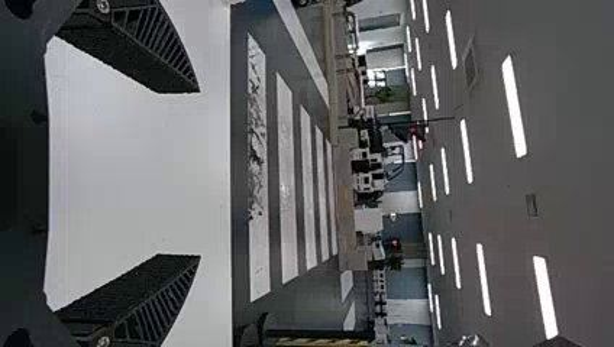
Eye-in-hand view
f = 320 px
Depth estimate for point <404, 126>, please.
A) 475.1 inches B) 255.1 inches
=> B)
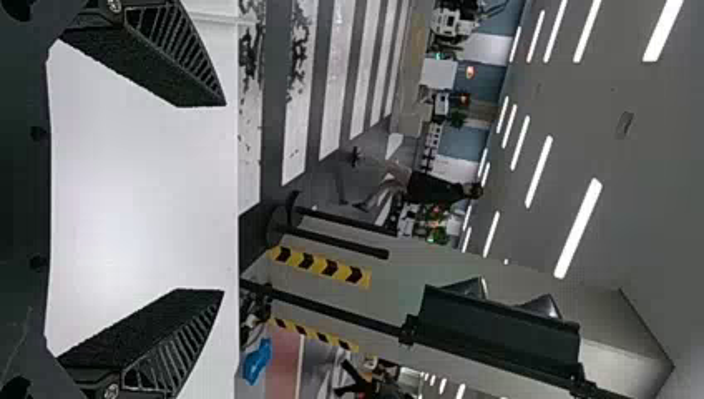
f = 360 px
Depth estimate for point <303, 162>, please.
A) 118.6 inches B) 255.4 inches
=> A)
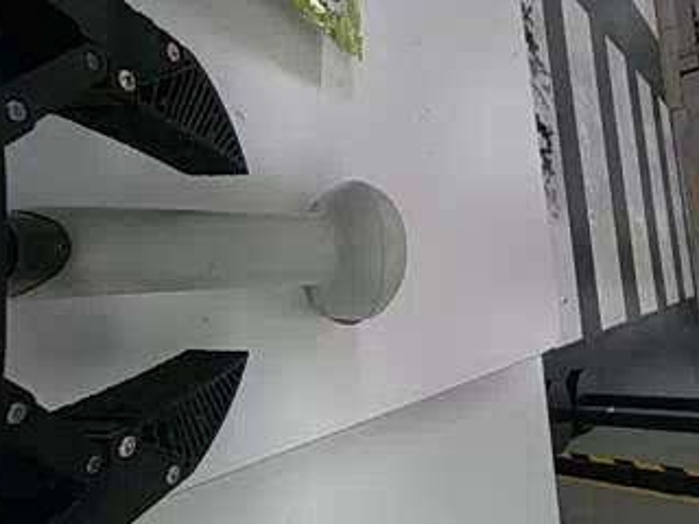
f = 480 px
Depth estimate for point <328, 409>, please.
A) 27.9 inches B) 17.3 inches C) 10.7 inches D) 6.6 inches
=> C)
